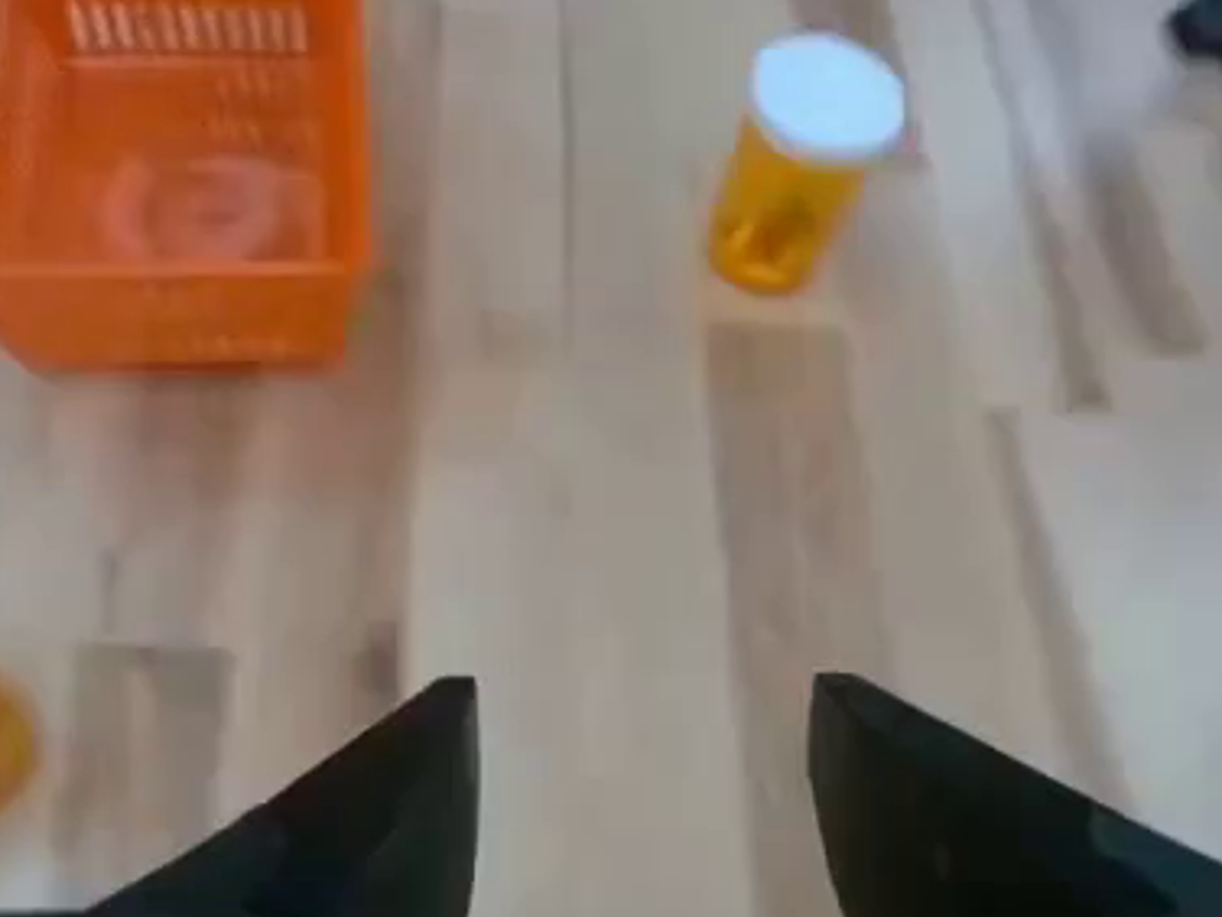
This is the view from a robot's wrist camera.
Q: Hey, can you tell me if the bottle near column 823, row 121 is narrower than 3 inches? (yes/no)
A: Yes.
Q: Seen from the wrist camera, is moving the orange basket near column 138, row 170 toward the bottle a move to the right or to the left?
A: Right.
